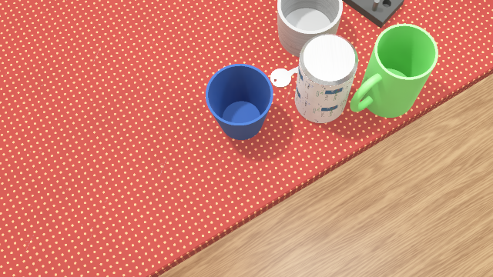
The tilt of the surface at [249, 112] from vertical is 90 deg.
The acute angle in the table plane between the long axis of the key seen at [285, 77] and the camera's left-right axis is 36 deg.
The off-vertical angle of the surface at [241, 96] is 9 deg.
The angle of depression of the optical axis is 70 deg.
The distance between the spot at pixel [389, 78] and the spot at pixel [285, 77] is 16.1 centimeters.
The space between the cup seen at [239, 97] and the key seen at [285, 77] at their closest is 3.6 centimeters.
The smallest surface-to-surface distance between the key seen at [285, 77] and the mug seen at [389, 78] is 7.1 centimeters.
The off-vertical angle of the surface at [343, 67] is 90 deg.
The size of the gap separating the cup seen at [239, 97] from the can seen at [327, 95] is 3.3 centimeters.
